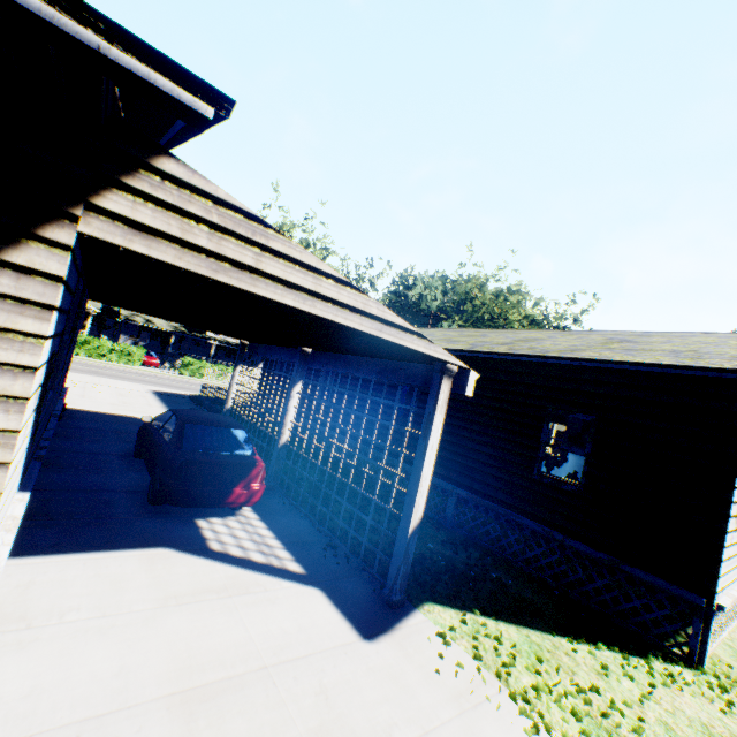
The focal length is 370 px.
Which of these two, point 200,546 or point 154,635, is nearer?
point 154,635

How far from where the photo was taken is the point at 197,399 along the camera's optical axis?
2084cm

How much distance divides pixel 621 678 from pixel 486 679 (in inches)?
86.7

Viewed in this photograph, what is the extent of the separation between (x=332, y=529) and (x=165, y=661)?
4376 millimetres

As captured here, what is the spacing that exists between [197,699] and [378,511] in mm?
6579

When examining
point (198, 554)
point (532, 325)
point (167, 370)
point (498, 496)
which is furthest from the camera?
point (532, 325)

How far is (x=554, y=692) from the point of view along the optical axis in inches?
176

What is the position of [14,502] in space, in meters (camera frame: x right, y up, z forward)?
(-3.64, -1.38, 3.79)

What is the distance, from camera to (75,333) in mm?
7578

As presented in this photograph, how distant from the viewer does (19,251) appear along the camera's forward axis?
260cm

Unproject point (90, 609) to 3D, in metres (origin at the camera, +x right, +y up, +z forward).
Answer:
(-3.05, -2.65, 4.04)

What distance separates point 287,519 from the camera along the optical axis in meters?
7.70

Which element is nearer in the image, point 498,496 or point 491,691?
point 491,691

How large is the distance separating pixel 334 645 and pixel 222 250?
15.0 feet

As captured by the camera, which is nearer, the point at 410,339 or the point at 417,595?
the point at 410,339

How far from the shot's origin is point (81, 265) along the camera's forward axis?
409 centimetres

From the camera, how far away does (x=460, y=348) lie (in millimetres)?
9039

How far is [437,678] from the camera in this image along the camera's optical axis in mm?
4227

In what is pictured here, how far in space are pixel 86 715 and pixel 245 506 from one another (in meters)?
4.22

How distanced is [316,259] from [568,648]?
6543 millimetres

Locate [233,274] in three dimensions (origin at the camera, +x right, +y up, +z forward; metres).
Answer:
(-1.28, 0.89, 3.48)

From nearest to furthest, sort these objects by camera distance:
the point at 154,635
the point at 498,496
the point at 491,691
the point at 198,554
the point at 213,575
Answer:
the point at 154,635, the point at 491,691, the point at 213,575, the point at 198,554, the point at 498,496

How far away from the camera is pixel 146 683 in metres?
3.34
